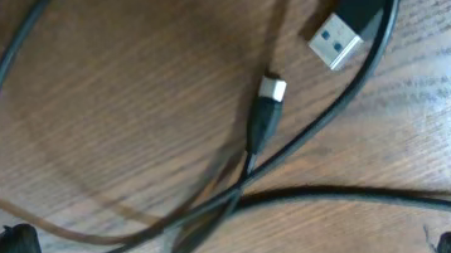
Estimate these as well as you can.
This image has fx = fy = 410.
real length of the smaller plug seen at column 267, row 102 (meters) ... 0.029
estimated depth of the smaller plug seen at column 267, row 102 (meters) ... 0.141
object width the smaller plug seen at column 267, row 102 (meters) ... 0.011
